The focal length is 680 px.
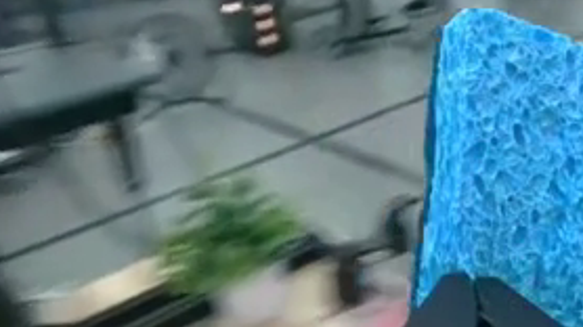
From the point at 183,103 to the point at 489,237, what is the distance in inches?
172.36

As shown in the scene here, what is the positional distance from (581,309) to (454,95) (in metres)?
0.042

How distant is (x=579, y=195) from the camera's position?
11.3cm

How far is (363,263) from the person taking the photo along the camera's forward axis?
47.4 cm

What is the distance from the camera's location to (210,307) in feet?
2.462

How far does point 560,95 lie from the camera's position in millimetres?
118

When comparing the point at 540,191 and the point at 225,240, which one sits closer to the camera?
the point at 540,191

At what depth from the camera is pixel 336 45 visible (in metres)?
4.788

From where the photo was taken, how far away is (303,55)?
490.1 cm

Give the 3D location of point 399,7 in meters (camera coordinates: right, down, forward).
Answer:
(0.773, -1.100, 4.788)

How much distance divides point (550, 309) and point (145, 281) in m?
0.739

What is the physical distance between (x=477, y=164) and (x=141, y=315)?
27.68 inches

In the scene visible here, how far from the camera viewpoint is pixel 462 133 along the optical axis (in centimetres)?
11.2

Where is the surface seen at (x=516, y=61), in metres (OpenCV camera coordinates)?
(0.040, -0.018, 0.118)

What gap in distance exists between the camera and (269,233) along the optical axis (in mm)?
687

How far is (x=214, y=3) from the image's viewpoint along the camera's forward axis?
453.9 cm

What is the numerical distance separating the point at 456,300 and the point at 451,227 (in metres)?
0.019

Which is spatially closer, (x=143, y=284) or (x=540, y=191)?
(x=540, y=191)

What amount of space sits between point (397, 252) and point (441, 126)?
0.404 m

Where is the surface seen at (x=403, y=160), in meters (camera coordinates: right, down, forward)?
(0.518, -0.014, 3.081)
